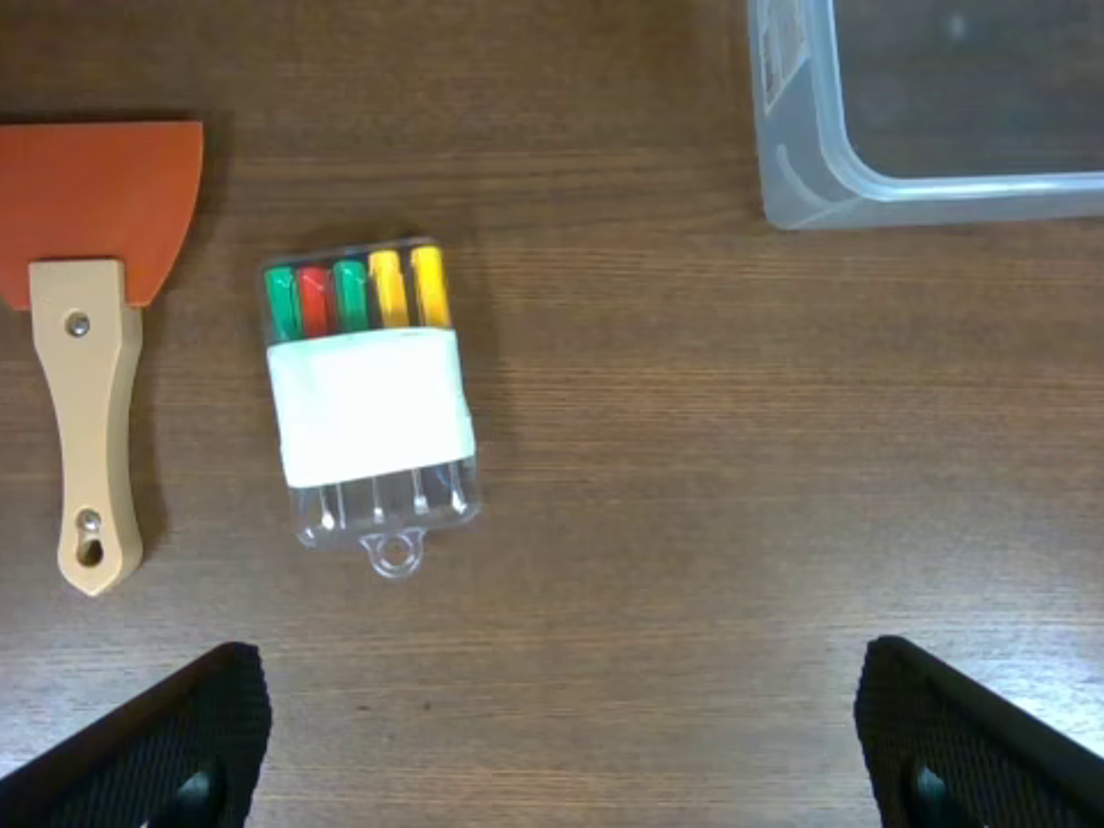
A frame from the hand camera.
Would the centre of the photo get closer to the matt orange blade if the matt orange blade were nudged slightly rightward?
yes

Sorting the matt orange blade and the wooden handle by pixel row counted from the top, largest first, which ends up first in the list: the matt orange blade or the wooden handle?
the wooden handle

